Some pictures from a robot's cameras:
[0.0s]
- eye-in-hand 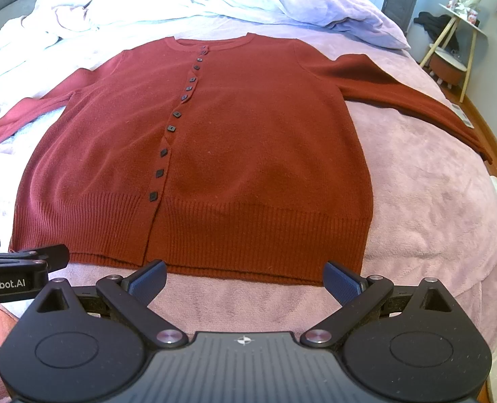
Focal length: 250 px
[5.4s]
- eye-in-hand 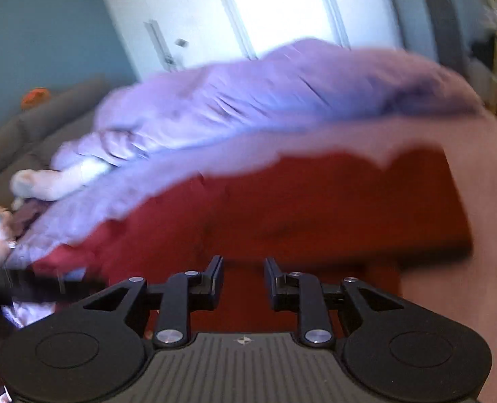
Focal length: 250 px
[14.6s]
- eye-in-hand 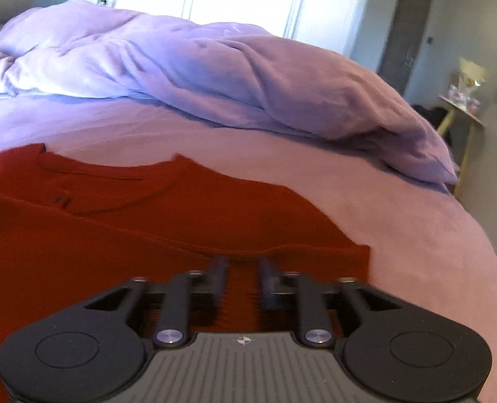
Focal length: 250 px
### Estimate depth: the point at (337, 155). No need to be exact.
35 cm

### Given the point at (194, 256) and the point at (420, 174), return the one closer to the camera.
the point at (194, 256)

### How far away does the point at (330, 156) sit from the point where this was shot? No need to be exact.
34 cm

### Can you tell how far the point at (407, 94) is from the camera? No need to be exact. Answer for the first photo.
39 cm

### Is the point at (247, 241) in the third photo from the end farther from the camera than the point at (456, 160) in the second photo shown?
no

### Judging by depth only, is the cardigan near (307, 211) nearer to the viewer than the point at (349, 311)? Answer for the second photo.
no

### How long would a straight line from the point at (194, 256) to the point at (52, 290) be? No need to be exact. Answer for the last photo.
10 cm

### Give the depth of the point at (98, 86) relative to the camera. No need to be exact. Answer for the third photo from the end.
38 cm

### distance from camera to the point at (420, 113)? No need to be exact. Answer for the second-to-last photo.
42 cm

